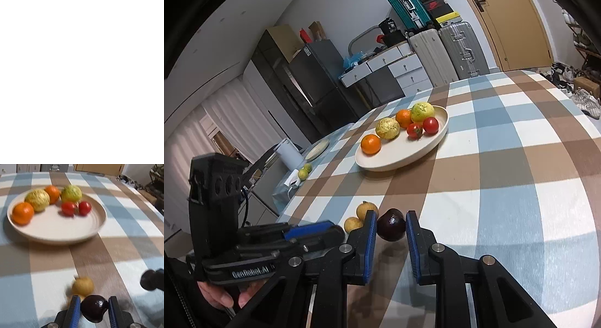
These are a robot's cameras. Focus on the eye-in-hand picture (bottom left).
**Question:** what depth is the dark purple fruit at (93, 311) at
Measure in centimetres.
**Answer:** 11.8 centimetres

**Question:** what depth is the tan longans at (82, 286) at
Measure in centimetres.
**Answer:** 16.2 centimetres

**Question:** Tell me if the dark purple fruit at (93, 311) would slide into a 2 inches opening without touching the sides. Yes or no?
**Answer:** yes

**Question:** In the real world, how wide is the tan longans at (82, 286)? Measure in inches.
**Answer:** 1.0 inches

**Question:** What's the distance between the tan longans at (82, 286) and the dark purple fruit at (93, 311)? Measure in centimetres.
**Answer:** 4.9 centimetres

